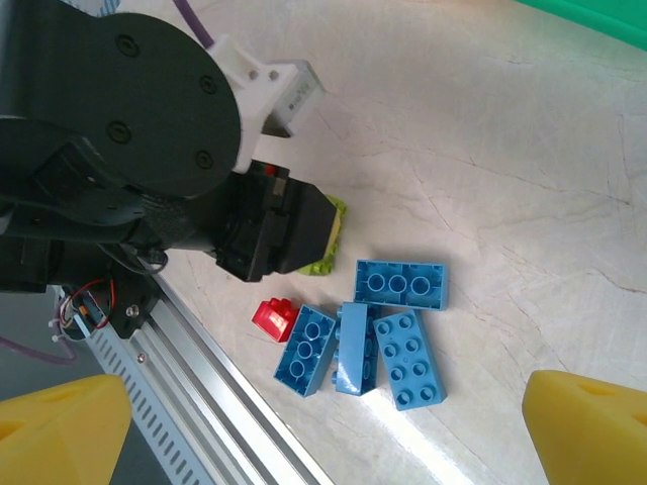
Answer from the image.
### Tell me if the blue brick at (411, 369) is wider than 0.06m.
No.

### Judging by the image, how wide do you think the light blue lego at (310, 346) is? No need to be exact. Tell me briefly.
To grasp the light blue lego at (310, 346), the gripper must open about 0.04m.

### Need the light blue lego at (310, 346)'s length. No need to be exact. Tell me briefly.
At full length, the light blue lego at (310, 346) measures close to 0.06m.

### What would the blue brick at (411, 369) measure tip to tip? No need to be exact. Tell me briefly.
In the real world, the longest dimension of the blue brick at (411, 369) is about 0.06m.

